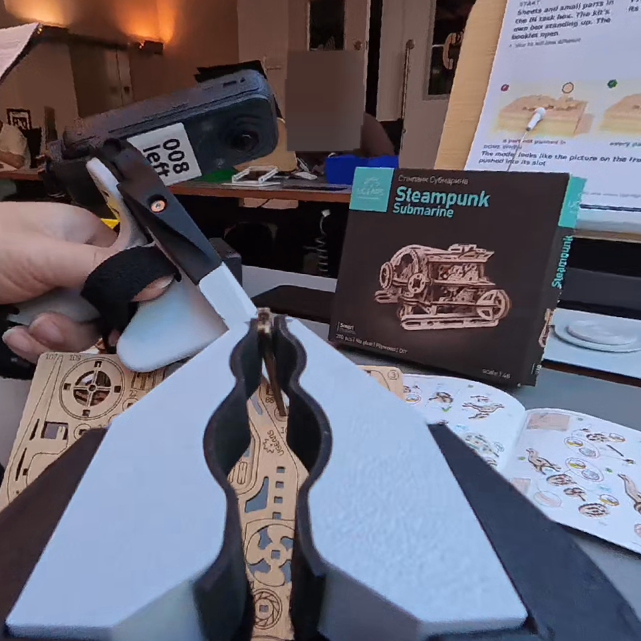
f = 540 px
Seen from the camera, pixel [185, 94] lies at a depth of 11.3 inches.
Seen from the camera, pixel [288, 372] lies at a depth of 4.9 inches.
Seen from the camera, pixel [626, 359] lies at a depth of 21.0 inches.
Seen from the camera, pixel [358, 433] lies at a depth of 3.6 inches.
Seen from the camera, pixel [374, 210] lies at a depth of 20.7 inches.
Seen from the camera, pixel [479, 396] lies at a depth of 16.9 inches.
